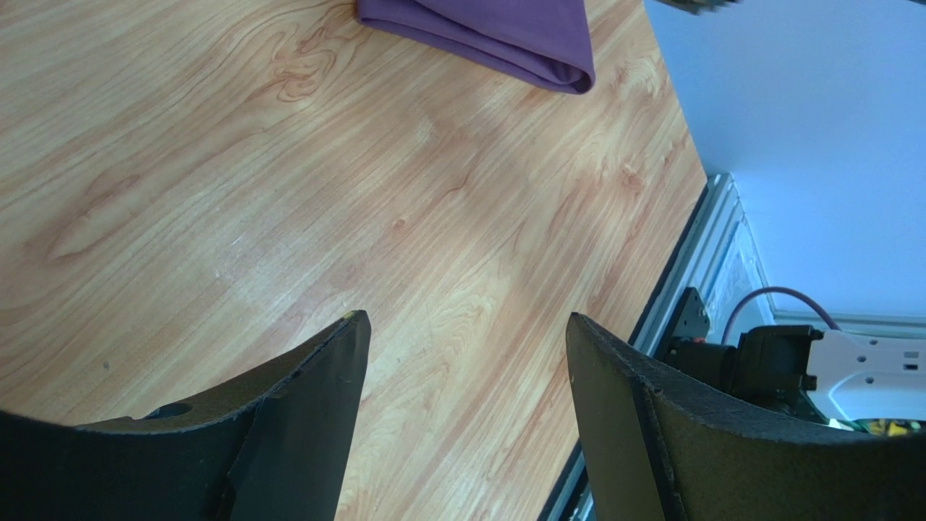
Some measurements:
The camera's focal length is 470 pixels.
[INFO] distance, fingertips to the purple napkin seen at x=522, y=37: 0.260 meters
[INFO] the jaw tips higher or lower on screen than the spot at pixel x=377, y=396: higher
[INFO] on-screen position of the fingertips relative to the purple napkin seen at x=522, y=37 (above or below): below
